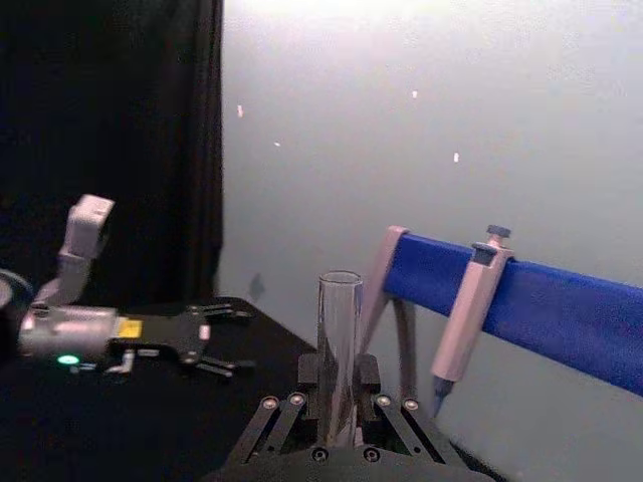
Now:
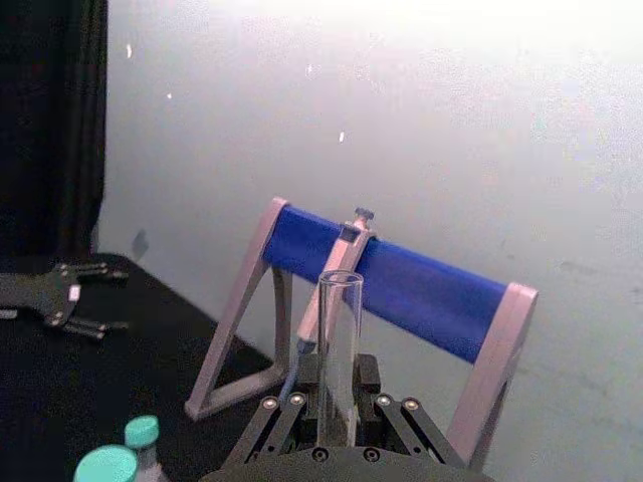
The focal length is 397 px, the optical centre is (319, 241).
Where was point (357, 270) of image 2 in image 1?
[495, 296]
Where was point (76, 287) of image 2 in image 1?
[206, 327]
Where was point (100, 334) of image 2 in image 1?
[229, 373]
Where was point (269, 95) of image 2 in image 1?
[374, 128]
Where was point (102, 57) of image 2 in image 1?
[218, 120]
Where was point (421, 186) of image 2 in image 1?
[558, 197]
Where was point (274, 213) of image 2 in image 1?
[392, 242]
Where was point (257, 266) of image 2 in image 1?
[378, 299]
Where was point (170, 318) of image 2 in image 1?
[290, 358]
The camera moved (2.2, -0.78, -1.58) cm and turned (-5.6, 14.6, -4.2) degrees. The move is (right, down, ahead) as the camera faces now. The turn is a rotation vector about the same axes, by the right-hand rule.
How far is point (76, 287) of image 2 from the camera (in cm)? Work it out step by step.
Match in image 1: (206, 327)
Lens distortion: small
Without the rotation = (206, 327) rotated by (5.6, -14.6, 4.2) degrees = (83, 281)
Parallax in x = 83 − 76 = 7 px, too small to triangulate
Estimated depth ≈ 42.9 cm
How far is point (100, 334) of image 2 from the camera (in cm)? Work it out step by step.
Match in image 1: (229, 373)
Lens distortion: small
Without the rotation = (229, 373) rotated by (5.6, -14.6, 4.2) degrees = (109, 331)
Parallax in x = 109 − 100 = 9 px, too small to triangulate
Estimated depth ≈ 40.5 cm
